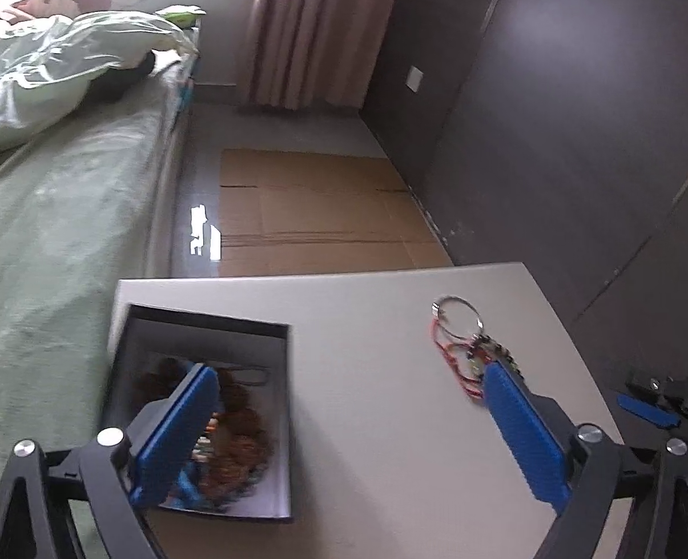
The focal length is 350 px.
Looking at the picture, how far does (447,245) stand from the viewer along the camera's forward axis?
43.72 inches

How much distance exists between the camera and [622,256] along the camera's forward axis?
539 millimetres

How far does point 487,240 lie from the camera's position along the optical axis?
932mm

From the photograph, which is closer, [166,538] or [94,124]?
[166,538]

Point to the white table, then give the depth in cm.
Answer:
(369, 387), 26.2 cm

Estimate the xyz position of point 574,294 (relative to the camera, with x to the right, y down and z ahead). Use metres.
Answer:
(0.516, 0.040, 0.666)

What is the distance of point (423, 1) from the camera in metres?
1.033

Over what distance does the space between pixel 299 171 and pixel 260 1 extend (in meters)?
0.752

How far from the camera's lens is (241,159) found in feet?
3.956

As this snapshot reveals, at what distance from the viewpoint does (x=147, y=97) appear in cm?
51.0

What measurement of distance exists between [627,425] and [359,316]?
677 mm

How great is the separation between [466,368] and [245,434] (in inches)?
7.68

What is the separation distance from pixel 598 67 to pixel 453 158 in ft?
1.905

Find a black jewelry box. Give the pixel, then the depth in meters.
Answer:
[261, 330], 0.209 meters

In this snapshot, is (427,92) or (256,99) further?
(256,99)

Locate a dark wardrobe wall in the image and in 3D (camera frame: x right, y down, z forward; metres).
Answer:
(609, 102), at (0.553, -0.363, 0.503)

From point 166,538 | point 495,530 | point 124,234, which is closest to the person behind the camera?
point 166,538

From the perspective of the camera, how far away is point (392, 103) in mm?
1359

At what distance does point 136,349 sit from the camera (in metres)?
0.195

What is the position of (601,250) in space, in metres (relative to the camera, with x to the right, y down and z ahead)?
(0.538, -0.054, 0.588)
